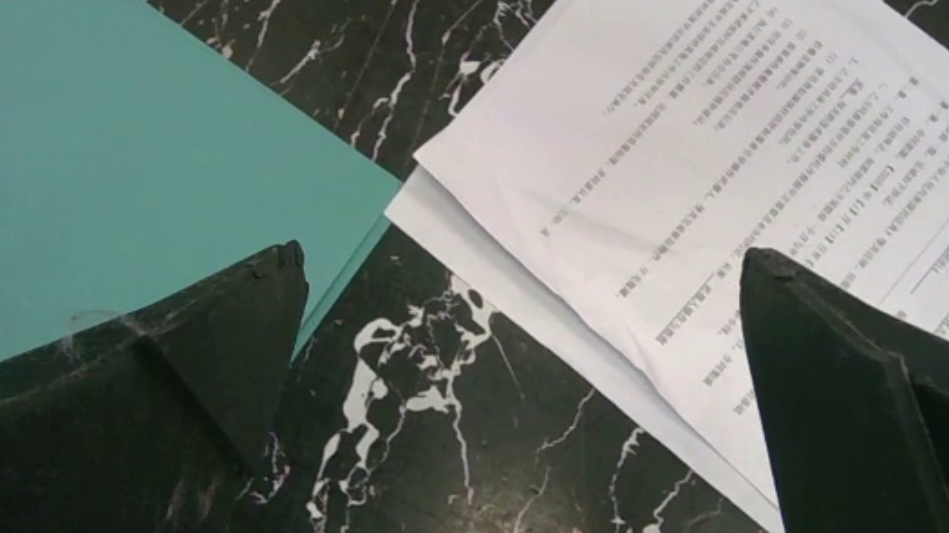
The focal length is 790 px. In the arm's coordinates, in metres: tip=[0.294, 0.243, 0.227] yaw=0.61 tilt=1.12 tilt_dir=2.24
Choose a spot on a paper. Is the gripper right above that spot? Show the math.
Paper: at (732, 111)
Spot straight below the gripper: (582, 322)
Gap right in the image ≈ 0.072 m
Gap up in the image ≈ 0.097 m
Image right, in the arm's axes = (cos(yaw), sin(yaw)) = (cos(0.61), sin(0.61)) = (0.820, 0.573)
Image up, in the arm's axes = (-sin(yaw), cos(yaw)) = (-0.573, 0.820)
Move = gap right · image right + gap up · image up = 0.072 · (0.820, 0.573) + 0.097 · (-0.573, 0.820) = (0.003, 0.121) m
New position = tip + move = (0.294, 0.243) + (0.003, 0.121) = (0.297, 0.364) m
Length of the move = √(0.003² + 0.121²) = 0.121 m
Lined up (within 0.02 m)? 0.121 ≥ 0.02, so no
